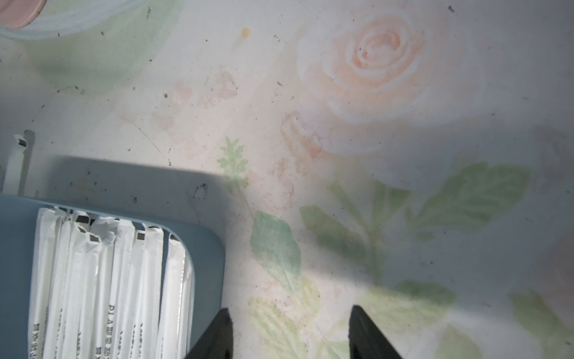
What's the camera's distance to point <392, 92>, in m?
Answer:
Approximately 0.135 metres.
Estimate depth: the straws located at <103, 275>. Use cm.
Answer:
That's 16.5 centimetres.
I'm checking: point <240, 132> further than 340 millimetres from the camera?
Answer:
No.
